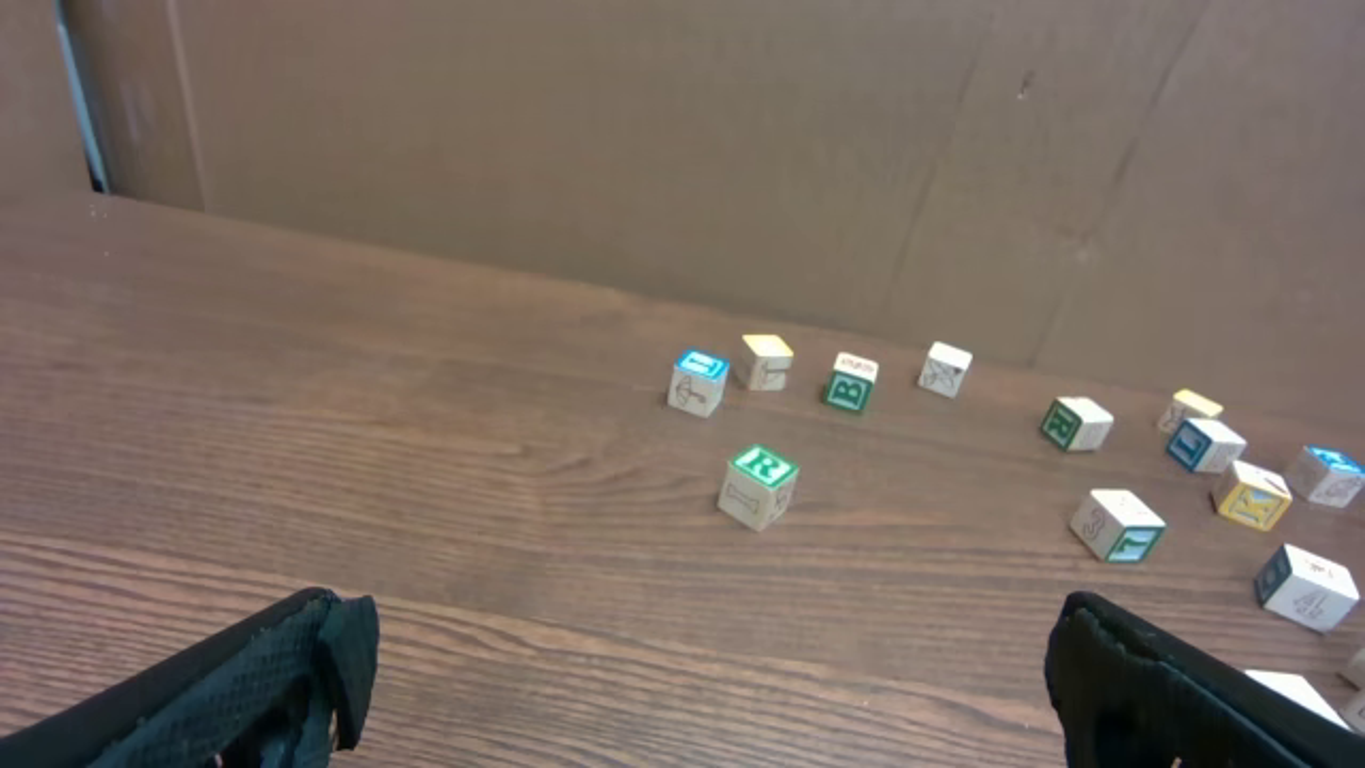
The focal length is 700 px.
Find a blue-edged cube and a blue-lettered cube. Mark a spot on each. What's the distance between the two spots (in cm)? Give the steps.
Blue-edged cube: at (1116, 523), depth ~ 39.1 cm
Blue-lettered cube: at (698, 370), depth ~ 45.0 cm
Gap across the image ~ 25.3 cm
Depth gap = 45.0 - 39.1 = 5.9 cm
Total distance = sqrt(gap across the image**2 + depth gap**2) = sqrt(25.3**2 + 5.9**2) = 26.0 cm
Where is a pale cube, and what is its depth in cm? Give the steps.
Pixel: (1306, 587)
Edge pixels: (1293, 619), (1320, 558)
Span in the image = sqrt((1320 - 1293)**2 + (619 - 558)**2) = 67 px
Actual span ~ 3.7 cm
Distance = focal length * actual span / span in the image = 700 * 3.7 / 67 = 38.7 cm
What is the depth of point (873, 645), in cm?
31.9
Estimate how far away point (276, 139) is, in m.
0.602
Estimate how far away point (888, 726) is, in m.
0.283
